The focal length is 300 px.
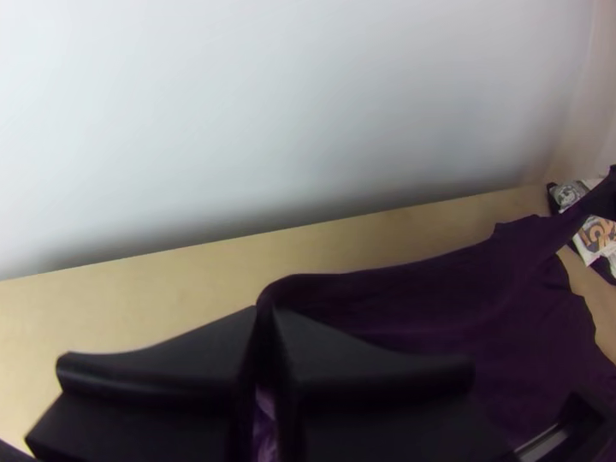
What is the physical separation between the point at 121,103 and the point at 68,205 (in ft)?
0.594

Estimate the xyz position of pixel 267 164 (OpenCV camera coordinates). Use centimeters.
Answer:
(-5.7, -9.6, 41.7)

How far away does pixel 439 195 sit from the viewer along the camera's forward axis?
0.622 metres

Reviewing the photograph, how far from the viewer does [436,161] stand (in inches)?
21.37

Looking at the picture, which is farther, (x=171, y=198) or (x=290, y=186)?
(x=290, y=186)

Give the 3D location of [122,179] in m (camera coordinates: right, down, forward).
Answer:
(-0.249, -0.073, 0.340)

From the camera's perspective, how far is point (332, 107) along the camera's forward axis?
0.389 metres

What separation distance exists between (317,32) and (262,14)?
2.89 inches

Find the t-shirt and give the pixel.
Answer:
[420, 300]

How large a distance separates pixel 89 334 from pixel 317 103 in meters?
0.393

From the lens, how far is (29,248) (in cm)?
33.0

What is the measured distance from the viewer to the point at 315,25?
0.297 meters

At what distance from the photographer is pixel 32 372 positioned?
170mm

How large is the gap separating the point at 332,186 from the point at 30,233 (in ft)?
1.700

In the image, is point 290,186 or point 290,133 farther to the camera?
point 290,186

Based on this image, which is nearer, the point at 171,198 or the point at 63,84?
the point at 63,84

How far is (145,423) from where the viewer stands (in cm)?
3.2

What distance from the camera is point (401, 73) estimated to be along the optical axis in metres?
0.383
